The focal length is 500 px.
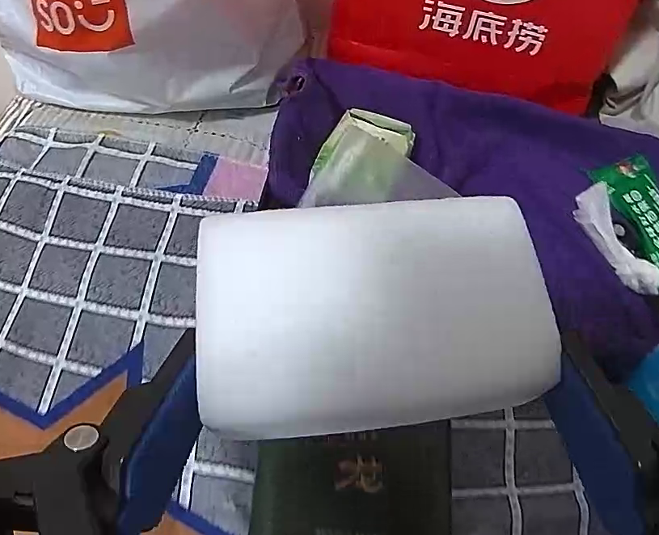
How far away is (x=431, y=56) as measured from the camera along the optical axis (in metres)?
0.353

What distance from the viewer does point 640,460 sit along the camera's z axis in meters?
0.067

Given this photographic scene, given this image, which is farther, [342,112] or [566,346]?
[342,112]

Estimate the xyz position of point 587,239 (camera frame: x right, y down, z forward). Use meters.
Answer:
(0.191, -0.017, 0.334)

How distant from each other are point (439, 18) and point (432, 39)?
0.061ft

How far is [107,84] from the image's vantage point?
1.042 feet

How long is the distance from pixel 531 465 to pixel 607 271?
0.515 ft

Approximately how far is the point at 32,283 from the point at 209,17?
200 millimetres

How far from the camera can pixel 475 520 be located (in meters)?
0.230

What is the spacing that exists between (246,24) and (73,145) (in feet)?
0.513

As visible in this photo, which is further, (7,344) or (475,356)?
(7,344)

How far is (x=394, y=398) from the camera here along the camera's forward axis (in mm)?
97

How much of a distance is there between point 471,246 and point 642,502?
0.225ft

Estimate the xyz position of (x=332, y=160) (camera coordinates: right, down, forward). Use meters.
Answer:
(0.002, -0.065, 0.297)

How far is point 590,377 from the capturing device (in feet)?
0.299

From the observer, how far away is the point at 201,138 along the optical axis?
349 millimetres

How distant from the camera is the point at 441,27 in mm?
330

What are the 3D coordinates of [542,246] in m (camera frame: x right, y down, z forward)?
(0.148, -0.012, 0.326)

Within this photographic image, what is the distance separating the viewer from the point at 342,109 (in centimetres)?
35.1

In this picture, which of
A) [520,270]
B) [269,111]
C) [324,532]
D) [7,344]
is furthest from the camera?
[269,111]

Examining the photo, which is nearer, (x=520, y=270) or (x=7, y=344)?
(x=520, y=270)

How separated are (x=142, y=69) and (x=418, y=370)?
0.289 m

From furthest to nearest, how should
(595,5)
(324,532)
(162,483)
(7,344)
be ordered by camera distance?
(595,5), (7,344), (324,532), (162,483)
